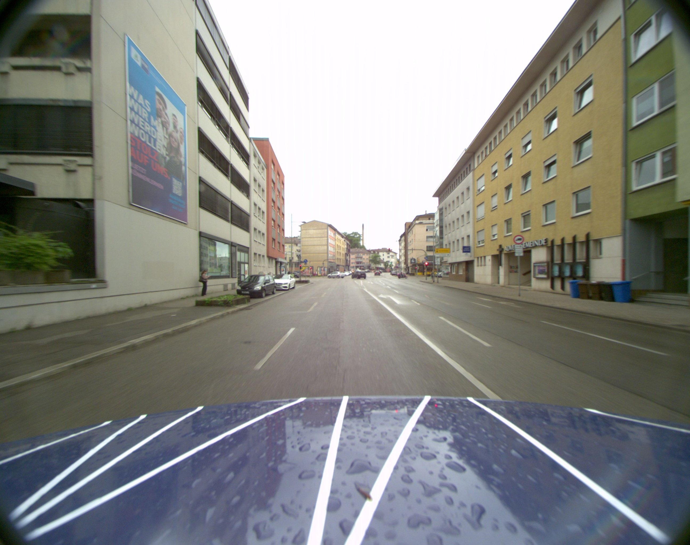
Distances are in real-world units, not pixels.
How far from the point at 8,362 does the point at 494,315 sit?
12.8 meters

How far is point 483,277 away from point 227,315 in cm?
2540

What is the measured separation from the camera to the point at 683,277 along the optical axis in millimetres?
10663

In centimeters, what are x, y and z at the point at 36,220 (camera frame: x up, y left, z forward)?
(165, 938, 734)

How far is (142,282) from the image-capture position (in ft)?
34.4

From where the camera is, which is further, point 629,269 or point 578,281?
point 578,281

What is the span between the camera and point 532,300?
1401cm

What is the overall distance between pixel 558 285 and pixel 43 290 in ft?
76.9

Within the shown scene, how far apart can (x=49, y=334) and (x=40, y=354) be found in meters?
2.25

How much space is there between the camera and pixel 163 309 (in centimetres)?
1075

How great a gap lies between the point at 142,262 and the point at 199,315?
12.5 ft

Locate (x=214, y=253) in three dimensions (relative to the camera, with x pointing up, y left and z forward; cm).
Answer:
(159, 959, 1761)

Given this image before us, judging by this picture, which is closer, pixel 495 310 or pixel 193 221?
pixel 495 310

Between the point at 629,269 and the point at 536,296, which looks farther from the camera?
the point at 536,296

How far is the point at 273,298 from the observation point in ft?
53.3

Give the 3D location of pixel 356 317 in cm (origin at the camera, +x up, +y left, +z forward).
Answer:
(-155, -37, 894)

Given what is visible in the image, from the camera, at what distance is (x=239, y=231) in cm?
2201

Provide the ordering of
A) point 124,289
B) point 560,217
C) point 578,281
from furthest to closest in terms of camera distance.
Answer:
point 560,217 > point 578,281 > point 124,289

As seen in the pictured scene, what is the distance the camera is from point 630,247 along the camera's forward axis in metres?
11.0

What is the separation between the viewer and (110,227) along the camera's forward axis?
893cm

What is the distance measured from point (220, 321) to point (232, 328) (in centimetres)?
170

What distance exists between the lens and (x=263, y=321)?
28.7ft

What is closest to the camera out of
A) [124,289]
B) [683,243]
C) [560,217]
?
[124,289]
